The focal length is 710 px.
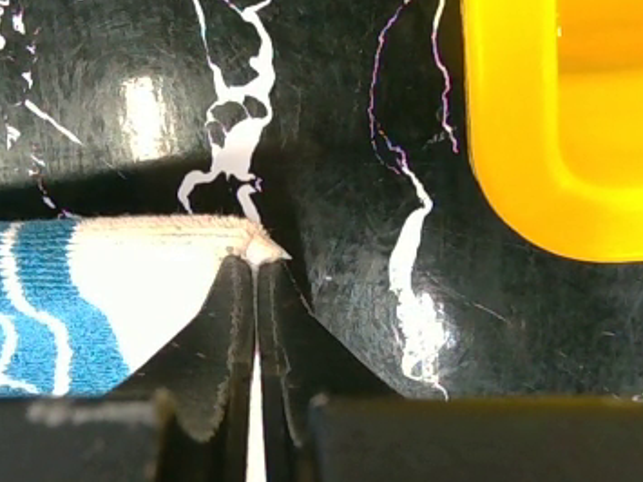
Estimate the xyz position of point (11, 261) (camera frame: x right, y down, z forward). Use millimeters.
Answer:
(-73, 5, 162)

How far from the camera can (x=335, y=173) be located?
0.566ft

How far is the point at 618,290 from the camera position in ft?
0.582

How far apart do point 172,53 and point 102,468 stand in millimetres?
145

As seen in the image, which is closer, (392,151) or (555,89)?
(555,89)

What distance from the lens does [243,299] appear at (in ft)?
0.386

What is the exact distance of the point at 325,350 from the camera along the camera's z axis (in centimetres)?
9.6

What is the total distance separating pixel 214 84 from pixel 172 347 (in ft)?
0.288

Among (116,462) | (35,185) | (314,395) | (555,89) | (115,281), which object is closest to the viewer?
(116,462)

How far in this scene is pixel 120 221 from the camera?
161mm

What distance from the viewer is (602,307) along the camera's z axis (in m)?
0.180

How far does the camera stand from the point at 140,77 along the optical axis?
168mm

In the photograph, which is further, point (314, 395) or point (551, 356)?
point (551, 356)

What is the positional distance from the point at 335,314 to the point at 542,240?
0.284 feet

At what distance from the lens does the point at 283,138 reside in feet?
0.559

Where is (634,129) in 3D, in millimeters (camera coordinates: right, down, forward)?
(52, -19, 121)

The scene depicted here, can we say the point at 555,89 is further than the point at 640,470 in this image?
Yes

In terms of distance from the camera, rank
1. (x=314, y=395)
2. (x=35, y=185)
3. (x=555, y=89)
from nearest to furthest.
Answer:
1. (x=314, y=395)
2. (x=555, y=89)
3. (x=35, y=185)

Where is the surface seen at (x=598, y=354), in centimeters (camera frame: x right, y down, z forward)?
(6.9, 2.8, 18.5)

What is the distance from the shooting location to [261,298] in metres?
0.120

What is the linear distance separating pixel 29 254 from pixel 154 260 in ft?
0.106

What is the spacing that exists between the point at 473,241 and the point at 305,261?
1.65 inches

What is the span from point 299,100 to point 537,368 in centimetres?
9.1
